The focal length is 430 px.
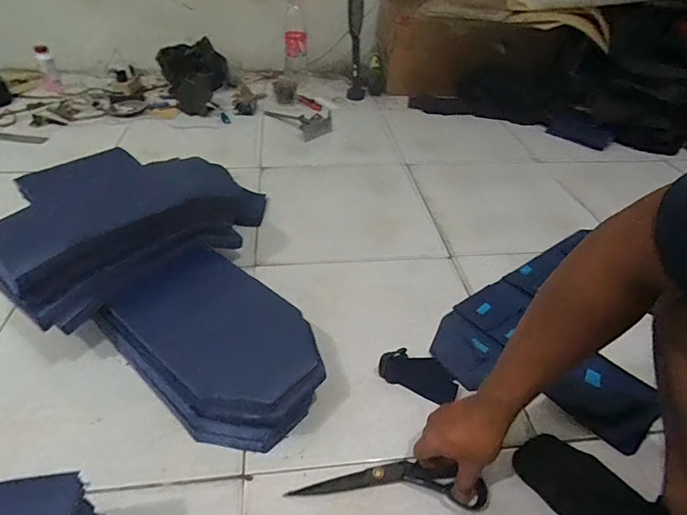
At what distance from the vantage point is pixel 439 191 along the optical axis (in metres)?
1.078

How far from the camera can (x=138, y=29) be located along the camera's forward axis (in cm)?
160.5

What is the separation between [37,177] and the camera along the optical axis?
2.275 ft

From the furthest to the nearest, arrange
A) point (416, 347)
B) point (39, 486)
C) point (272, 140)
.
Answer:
point (272, 140)
point (416, 347)
point (39, 486)

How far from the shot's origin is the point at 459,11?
1.247 metres

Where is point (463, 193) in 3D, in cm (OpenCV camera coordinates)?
(31.0, -16.7, 111.0)

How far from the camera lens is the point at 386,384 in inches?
25.57

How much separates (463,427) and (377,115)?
3.826 ft

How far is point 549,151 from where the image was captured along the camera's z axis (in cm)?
136.1

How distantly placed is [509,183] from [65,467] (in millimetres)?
1138

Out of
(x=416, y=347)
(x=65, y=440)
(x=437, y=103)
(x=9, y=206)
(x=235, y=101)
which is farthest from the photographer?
(x=437, y=103)

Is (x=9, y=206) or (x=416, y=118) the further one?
(x=416, y=118)

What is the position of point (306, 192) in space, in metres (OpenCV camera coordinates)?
(-0.089, -0.158, 1.041)

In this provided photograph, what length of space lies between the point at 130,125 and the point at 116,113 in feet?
0.288

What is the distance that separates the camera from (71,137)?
1194mm

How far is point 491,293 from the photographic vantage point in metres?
0.806

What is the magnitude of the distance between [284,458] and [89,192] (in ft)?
1.598

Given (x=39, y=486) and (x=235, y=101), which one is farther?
(x=235, y=101)

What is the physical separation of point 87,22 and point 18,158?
753 millimetres

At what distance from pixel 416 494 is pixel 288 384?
0.694ft

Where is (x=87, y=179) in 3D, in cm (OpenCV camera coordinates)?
(-40.7, -12.4, 68.2)

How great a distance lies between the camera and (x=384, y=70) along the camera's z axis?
5.481 feet

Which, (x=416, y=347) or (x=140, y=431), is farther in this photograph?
(x=416, y=347)
